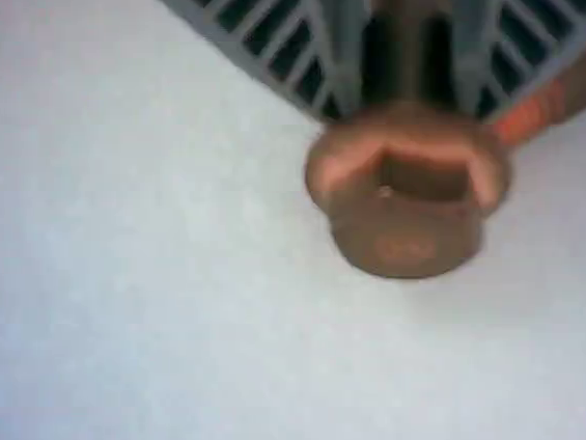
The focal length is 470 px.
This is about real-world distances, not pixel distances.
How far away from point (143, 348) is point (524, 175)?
146mm

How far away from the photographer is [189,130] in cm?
14.8

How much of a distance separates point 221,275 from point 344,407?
0.070 m

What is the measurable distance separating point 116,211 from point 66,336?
0.194 ft

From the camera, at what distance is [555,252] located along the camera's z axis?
5.91 inches

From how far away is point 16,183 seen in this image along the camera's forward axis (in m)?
0.159

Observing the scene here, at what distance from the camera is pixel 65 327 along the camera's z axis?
0.179 m

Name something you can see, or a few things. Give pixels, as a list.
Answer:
- copper bolt (406, 198)

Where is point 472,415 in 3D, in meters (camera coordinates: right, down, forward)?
(0.066, 0.072, 0.174)

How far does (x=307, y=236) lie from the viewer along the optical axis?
15.6cm

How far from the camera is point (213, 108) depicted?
14.5cm

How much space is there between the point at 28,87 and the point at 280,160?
3.25 inches

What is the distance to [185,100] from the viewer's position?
0.474 ft

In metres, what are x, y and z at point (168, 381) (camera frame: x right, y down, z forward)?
(-0.049, 0.063, 0.183)

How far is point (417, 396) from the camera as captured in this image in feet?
0.571
